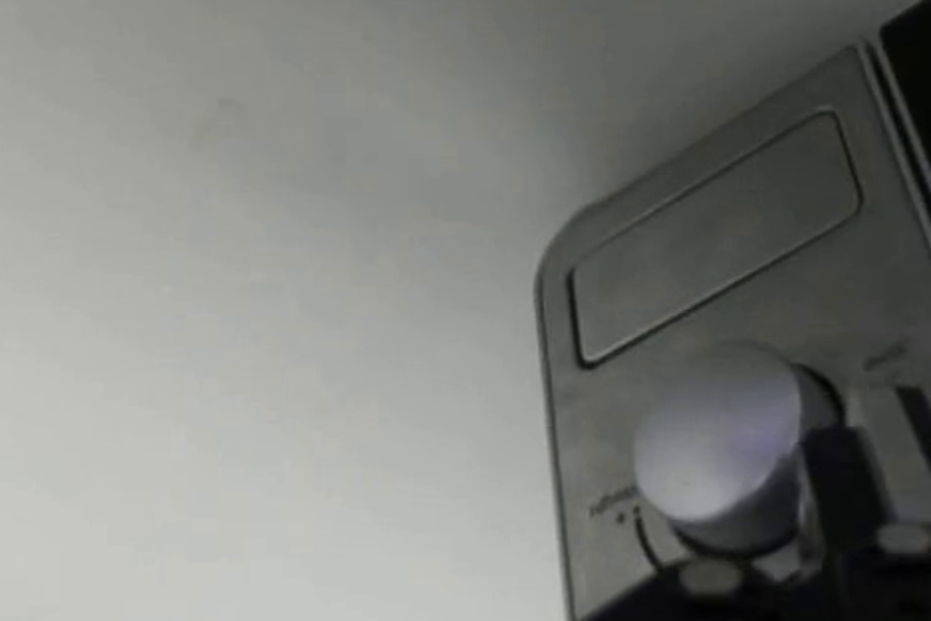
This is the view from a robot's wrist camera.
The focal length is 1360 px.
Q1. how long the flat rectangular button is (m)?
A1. 0.058

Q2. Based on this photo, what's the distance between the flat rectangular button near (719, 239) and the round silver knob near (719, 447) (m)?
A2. 0.049

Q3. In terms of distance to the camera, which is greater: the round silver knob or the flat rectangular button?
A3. flat rectangular button

